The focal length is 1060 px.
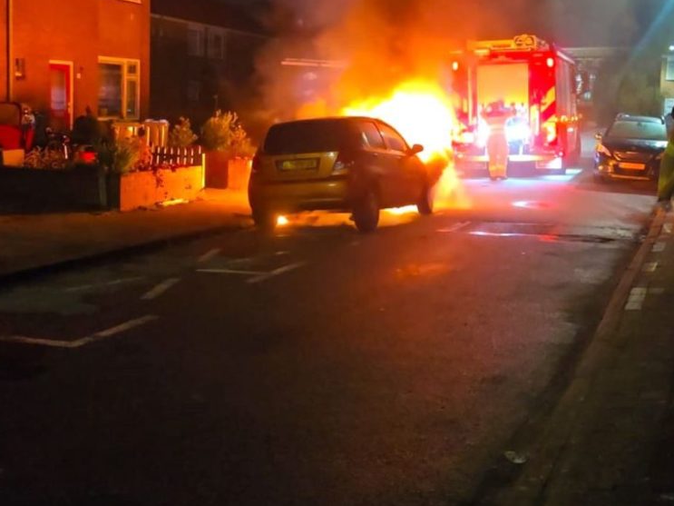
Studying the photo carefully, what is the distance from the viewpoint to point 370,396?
19.1 ft

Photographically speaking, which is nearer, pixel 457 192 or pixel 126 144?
pixel 126 144

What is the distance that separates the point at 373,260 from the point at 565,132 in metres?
11.8

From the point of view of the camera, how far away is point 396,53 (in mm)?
22743

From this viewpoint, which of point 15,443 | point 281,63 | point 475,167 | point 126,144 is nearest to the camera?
point 15,443

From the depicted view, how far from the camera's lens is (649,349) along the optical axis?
21.3 feet

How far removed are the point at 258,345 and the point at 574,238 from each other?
637 centimetres

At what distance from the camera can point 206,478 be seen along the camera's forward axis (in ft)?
15.0

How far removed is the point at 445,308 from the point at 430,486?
378cm

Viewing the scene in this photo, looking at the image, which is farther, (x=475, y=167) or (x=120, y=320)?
(x=475, y=167)

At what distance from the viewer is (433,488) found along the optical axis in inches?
175

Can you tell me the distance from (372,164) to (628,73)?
46.0m

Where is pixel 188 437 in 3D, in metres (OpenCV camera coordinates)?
(-0.71, 0.88, 5.13)

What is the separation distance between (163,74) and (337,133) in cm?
2397

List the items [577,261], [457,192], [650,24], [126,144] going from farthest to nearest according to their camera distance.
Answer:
[650,24]
[457,192]
[126,144]
[577,261]

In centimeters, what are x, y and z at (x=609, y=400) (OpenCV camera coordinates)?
(141, 76, 544)

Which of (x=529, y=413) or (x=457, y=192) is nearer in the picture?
(x=529, y=413)

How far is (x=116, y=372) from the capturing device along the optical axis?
20.8ft

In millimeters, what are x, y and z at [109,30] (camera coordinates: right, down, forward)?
(-5140, -5027, 24114)

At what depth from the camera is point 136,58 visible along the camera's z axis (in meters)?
25.4

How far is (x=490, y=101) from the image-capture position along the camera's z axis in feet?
67.4

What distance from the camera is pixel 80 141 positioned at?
18676 millimetres

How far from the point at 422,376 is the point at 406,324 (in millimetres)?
1392
